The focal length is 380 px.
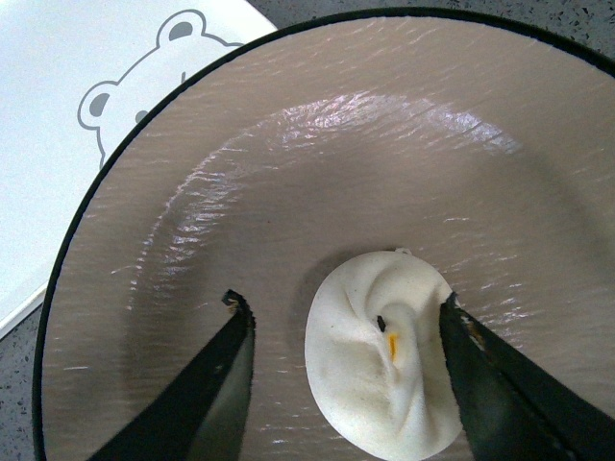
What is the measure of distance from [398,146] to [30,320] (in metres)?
0.203

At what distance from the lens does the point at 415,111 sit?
0.438 feet

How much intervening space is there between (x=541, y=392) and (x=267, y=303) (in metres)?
0.093

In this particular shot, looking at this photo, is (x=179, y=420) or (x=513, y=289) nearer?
(x=179, y=420)

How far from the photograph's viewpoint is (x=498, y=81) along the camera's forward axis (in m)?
0.119

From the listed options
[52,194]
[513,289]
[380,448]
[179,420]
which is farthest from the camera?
[52,194]

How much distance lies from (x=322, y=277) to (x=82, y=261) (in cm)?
8.8

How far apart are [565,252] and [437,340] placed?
50 mm

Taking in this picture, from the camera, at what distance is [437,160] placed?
133 mm

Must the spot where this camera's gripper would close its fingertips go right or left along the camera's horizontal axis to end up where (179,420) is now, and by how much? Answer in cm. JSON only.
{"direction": "left", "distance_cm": 2.9}

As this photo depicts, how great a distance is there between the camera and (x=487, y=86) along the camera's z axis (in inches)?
4.78

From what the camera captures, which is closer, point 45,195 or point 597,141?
point 597,141

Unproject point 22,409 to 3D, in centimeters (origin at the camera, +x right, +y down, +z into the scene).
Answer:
(-13.9, 8.5, 18.6)

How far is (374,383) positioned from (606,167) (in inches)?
3.44

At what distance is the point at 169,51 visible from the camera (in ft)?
0.730

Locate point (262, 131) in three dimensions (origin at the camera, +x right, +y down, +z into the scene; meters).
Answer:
(-0.017, -0.041, 0.148)

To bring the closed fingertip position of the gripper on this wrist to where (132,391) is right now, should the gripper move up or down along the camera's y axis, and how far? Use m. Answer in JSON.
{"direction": "down", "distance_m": 0.033}

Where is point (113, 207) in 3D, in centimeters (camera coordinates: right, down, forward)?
(-7.3, -1.1, 14.3)

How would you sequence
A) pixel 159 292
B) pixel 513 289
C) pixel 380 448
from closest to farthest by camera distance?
pixel 380 448, pixel 513 289, pixel 159 292

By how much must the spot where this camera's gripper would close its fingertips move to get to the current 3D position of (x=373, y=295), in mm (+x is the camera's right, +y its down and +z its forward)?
(9, -5, 2)

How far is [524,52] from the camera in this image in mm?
114

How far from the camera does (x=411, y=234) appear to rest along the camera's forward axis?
132 mm

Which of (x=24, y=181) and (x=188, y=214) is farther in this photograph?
(x=24, y=181)

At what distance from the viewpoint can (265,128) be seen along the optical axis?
14.8 cm

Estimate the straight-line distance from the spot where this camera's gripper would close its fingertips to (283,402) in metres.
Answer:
0.044

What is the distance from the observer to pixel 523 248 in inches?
4.70

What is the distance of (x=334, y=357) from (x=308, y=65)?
10.1 centimetres
